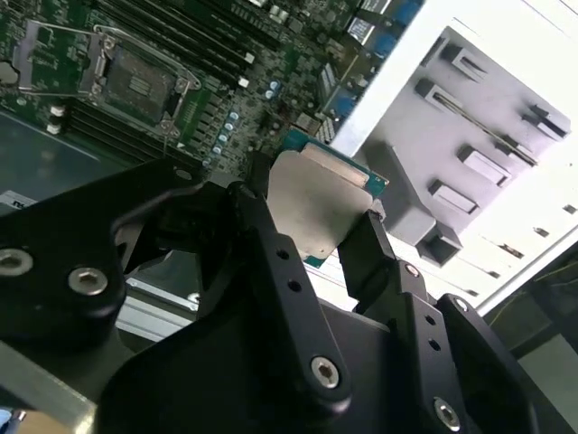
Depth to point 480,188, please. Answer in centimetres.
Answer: 40.3 cm
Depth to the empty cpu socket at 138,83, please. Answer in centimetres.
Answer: 33.9 cm
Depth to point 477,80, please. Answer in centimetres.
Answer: 32.1 cm
